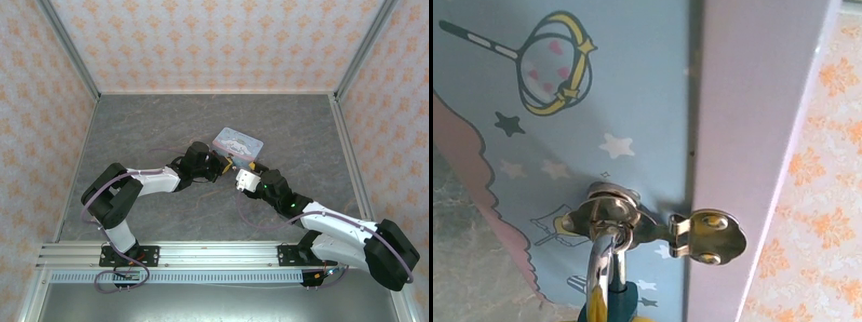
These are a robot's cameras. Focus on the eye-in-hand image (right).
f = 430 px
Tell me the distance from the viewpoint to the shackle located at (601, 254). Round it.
roughly 3 inches

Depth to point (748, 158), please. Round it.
roughly 3 inches

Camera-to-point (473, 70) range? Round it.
roughly 3 inches

